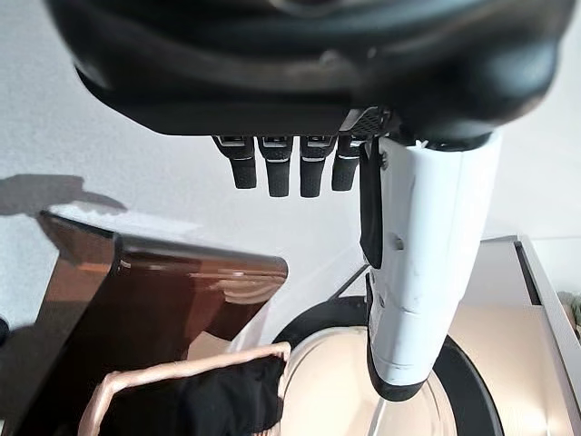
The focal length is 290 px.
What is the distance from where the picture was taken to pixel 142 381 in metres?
0.273

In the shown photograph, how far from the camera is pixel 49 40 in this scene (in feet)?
1.791

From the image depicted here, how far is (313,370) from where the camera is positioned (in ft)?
1.791

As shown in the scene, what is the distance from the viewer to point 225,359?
347 mm

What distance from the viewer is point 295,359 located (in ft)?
1.768

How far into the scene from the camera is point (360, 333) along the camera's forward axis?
527mm

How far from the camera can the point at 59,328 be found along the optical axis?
0.533m

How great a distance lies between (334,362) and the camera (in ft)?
1.798
